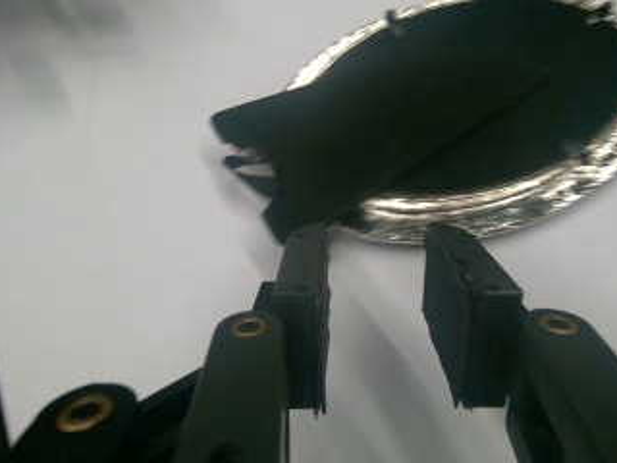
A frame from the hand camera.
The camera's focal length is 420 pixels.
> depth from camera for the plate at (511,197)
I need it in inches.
5.7 in
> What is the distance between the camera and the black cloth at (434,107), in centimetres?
16.4 cm
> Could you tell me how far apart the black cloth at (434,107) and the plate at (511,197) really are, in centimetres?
4.8 cm
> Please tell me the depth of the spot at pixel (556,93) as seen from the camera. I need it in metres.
0.165 m
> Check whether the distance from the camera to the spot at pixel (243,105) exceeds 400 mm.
no
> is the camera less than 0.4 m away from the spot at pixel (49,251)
yes
